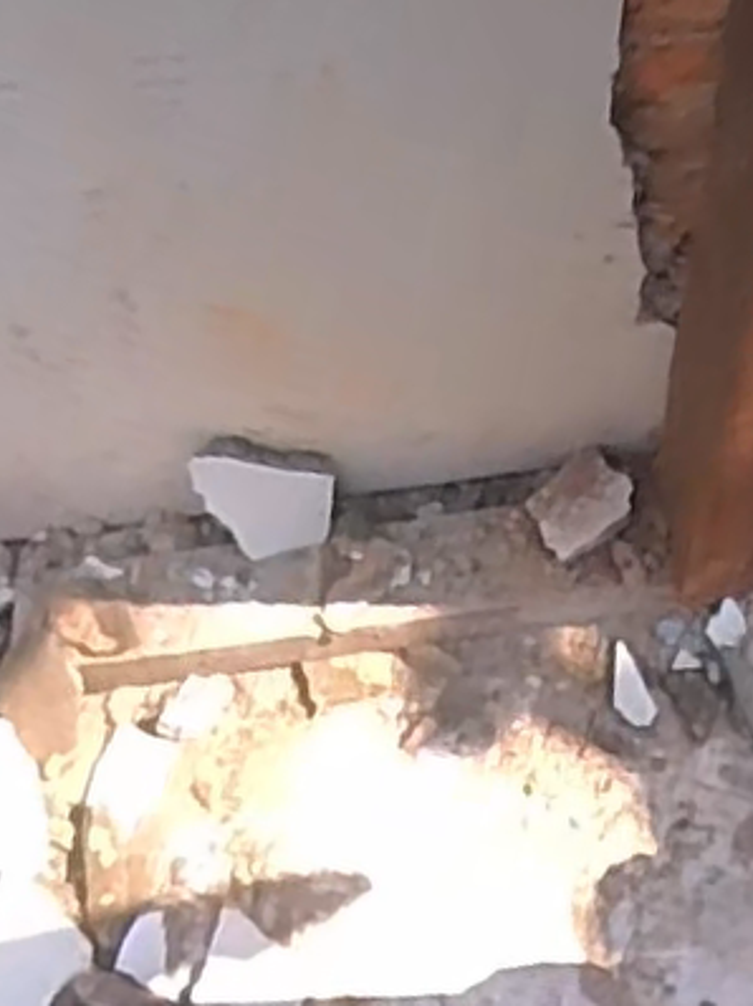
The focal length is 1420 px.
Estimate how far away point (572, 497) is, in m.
1.260
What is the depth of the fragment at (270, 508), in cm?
123.3
